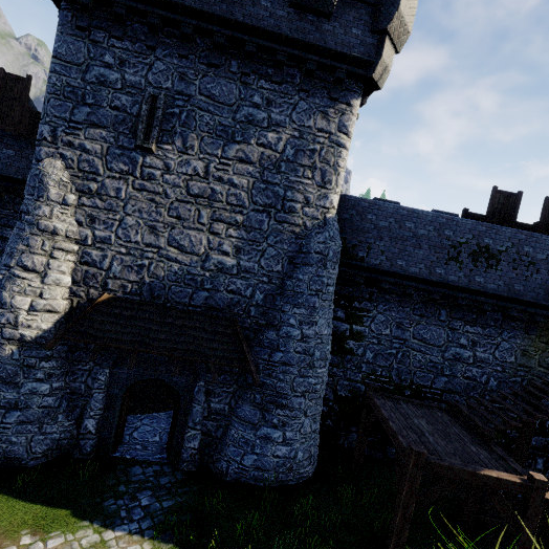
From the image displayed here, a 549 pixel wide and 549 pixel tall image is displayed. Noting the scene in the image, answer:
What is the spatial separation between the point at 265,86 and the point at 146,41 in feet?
12.6

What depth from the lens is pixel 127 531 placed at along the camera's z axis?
8.61 m

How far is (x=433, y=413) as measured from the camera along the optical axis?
1184 centimetres

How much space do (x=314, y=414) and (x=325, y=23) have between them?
41.7 feet

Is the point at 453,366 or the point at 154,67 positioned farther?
the point at 453,366

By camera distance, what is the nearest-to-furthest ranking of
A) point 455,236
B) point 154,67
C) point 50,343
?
point 50,343 → point 154,67 → point 455,236

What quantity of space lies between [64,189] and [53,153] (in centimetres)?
114

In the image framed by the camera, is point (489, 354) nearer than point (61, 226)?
No

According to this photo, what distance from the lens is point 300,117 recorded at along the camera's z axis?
11.0 meters

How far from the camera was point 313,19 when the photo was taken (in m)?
10.2

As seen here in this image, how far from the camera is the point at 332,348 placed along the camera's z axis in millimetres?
13932

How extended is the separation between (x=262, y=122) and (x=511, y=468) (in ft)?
40.0

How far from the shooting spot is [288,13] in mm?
10105

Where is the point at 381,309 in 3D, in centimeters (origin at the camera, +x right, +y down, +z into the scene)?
(432, 140, 1379)

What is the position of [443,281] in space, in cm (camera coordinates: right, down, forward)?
(646, 24, 1312)

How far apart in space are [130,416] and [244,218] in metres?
9.38

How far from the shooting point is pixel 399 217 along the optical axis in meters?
13.0

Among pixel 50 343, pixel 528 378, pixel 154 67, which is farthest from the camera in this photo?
pixel 528 378

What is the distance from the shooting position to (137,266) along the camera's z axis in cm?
1067

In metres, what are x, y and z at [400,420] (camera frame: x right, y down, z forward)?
(3.86, 4.48, 10.64)

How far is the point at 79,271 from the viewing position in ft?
34.2

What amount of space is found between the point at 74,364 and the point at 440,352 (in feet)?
44.2

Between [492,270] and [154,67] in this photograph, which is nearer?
[154,67]
